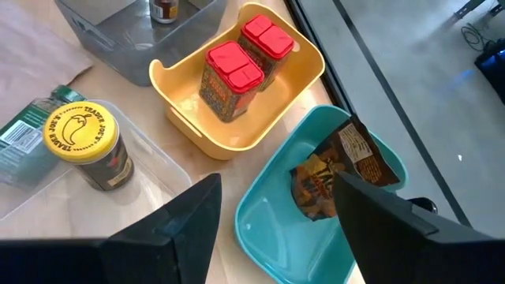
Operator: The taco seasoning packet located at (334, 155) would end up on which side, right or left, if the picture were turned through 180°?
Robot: left
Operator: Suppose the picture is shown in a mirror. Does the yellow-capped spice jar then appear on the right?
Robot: yes
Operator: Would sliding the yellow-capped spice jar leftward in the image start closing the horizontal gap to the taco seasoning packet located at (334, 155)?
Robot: no
